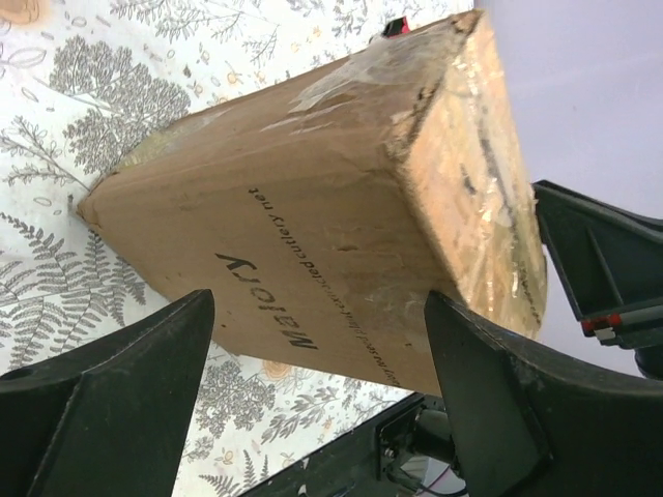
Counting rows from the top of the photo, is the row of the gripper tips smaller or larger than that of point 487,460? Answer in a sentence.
The row number is smaller for the gripper tips.
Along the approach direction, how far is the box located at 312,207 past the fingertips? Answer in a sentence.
Along where the gripper points, the separation between its tips and the box located at 312,207 is 1.1 cm.
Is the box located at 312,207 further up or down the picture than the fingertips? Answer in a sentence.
The box located at 312,207 is further up in the picture.
